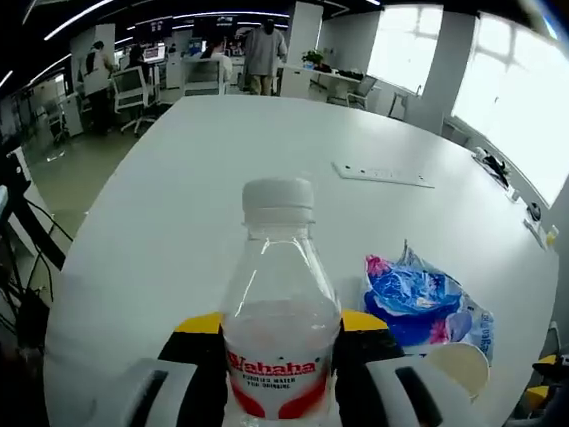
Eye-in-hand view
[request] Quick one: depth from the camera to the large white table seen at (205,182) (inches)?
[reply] 12.5 inches
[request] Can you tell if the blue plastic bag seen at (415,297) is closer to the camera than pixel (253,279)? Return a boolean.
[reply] false
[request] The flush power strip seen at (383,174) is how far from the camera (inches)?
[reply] 16.8 inches
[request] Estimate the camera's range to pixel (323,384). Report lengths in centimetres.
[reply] 7.2 centimetres
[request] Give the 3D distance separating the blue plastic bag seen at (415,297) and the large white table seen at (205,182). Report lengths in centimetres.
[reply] 33.0 centimetres
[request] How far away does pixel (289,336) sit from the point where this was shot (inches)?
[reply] 2.7 inches
